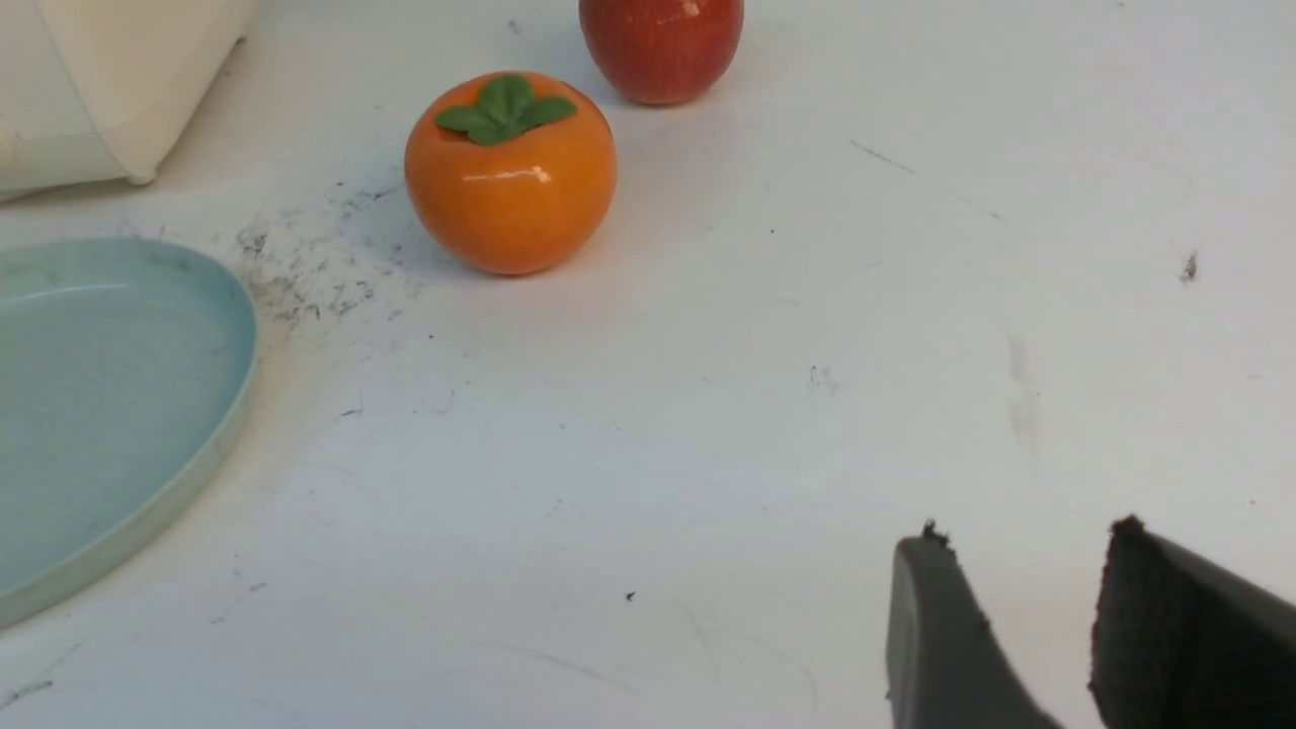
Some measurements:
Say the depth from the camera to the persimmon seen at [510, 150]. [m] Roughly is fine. The camera depth at the persimmon seen at [510, 150] is 0.34 m.
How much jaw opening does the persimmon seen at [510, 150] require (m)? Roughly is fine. To grasp the persimmon seen at [510, 150], the gripper must open about 0.08 m.
